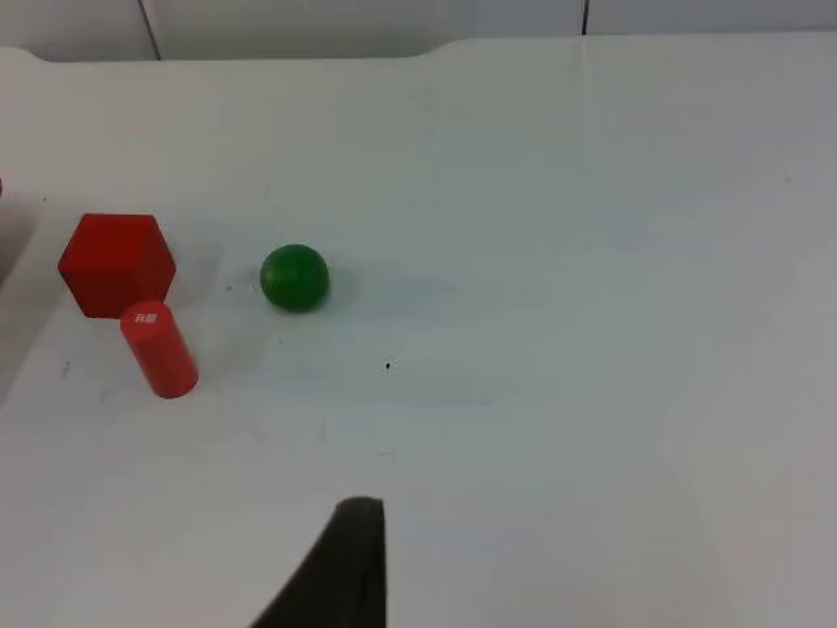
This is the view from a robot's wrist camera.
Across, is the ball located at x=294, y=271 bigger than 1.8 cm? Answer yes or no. yes
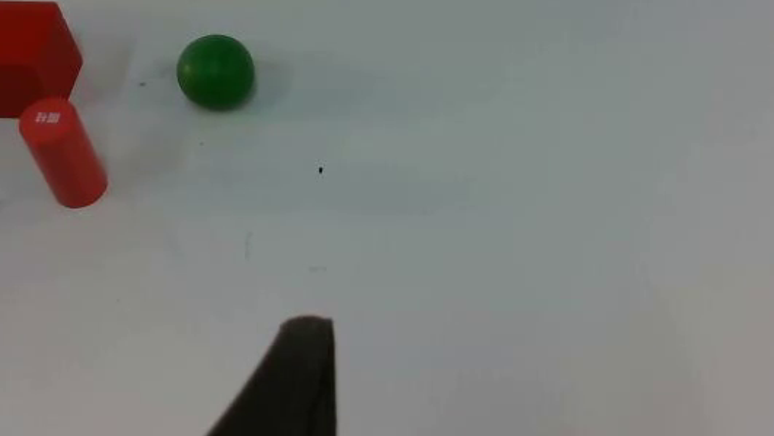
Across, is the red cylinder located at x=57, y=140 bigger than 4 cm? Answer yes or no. no
